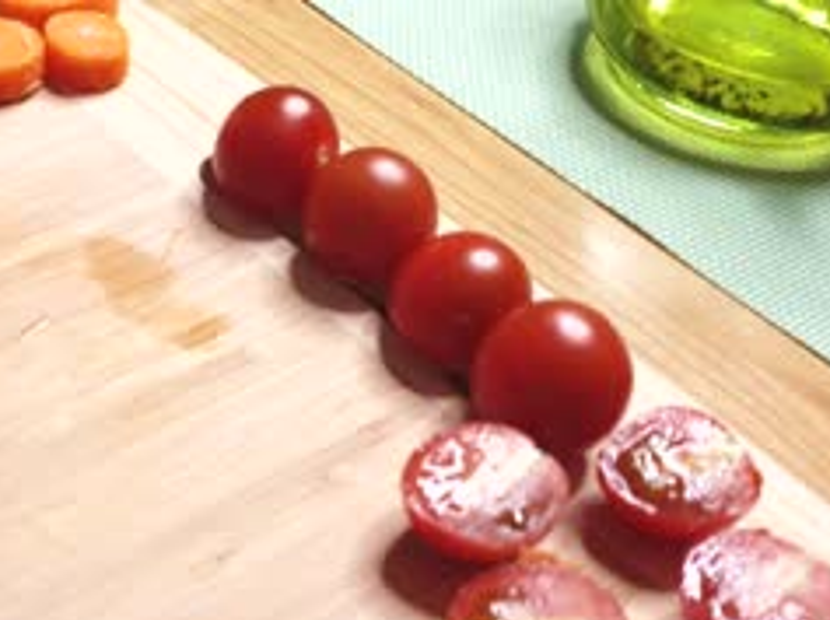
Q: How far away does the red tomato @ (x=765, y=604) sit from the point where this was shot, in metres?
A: 0.392m
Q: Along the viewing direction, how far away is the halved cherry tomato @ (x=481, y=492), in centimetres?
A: 40.7cm
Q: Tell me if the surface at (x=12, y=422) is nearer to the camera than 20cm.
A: No
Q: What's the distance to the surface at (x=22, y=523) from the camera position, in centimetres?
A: 41.1cm
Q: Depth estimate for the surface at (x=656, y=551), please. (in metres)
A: 0.412m
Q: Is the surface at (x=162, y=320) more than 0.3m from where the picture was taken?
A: Yes
